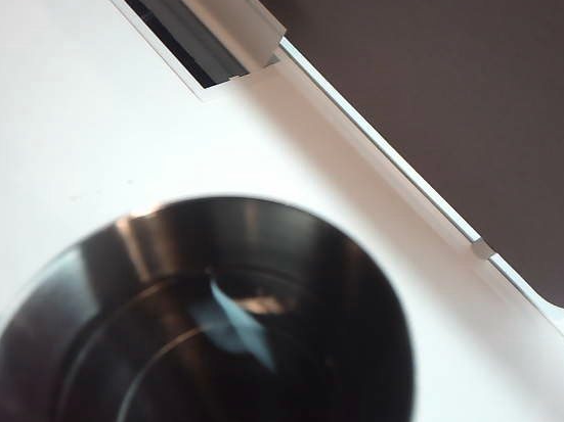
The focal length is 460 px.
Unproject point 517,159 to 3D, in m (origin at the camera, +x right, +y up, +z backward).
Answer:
(0.214, 0.047, -0.417)

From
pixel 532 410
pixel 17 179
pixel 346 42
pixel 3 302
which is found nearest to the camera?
pixel 3 302

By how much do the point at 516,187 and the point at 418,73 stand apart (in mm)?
143

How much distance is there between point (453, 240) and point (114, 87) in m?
0.376

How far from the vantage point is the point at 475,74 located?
16.01 inches

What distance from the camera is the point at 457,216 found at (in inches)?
20.00

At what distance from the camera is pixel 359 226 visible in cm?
45.8

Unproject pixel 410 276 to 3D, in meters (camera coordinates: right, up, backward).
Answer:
(0.125, -0.063, -0.448)

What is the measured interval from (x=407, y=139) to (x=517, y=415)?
0.279m

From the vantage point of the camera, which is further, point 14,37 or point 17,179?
point 14,37

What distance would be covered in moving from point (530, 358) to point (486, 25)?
0.315m

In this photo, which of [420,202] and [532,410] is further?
[420,202]

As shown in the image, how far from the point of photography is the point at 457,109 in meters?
0.434

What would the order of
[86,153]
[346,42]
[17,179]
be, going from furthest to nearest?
[346,42], [86,153], [17,179]

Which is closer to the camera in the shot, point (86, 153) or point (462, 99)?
point (86, 153)

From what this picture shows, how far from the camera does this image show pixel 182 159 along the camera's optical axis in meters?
0.420

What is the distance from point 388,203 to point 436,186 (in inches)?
2.16

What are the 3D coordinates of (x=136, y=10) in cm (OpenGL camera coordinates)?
(-15.5, 21.4, -50.2)

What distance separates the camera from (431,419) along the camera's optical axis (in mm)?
375

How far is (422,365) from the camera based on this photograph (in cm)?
39.9

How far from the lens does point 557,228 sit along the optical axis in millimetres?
422

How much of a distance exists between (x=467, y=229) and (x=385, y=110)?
0.518 ft

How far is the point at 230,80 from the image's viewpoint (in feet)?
1.639
